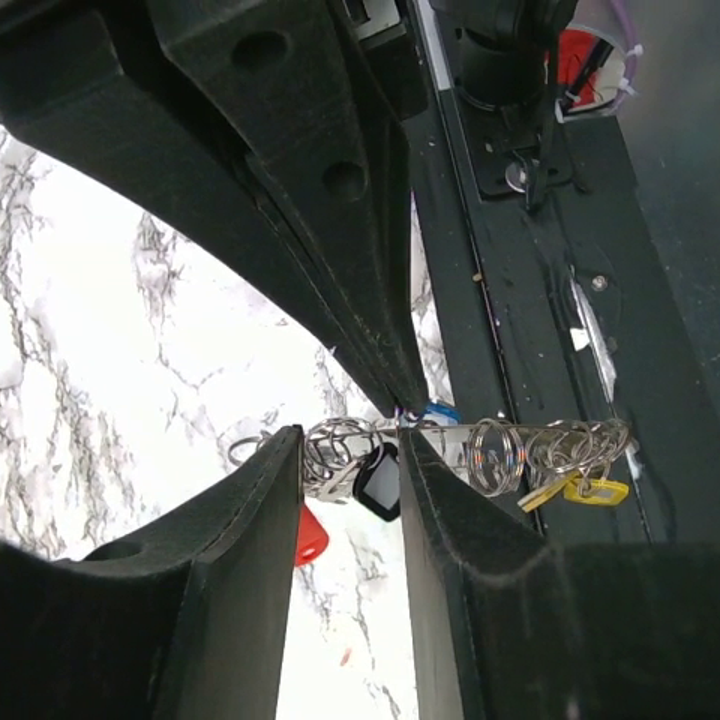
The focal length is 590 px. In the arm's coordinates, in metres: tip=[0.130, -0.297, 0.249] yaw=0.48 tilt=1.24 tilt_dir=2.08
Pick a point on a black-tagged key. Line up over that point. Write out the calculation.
Black-tagged key: at (377, 483)
Spot straight below the gripper: (367, 470)
Gap right in the image ≈ 0.002 m
Gap up in the image ≈ -0.003 m
Image right, in the arm's axes = (cos(yaw), sin(yaw)) = (cos(0.48), sin(0.48)) = (0.887, 0.462)
Image up, in the arm's axes = (-sin(yaw), cos(yaw)) = (-0.462, 0.887)
Move = gap right × image right + gap up × image up = 0.002 × (0.887, 0.462) + (-0.003) × (-0.462, 0.887) = (0.003, -0.002) m
Goal = tip + move = (0.130, -0.297) + (0.003, -0.002) = (0.133, -0.299) m
Distance to move = √(0.003² + (-0.002)²) = 0.004 m
Lined up before the move (within 0.02 m)? 0.004 < 0.02, so yes
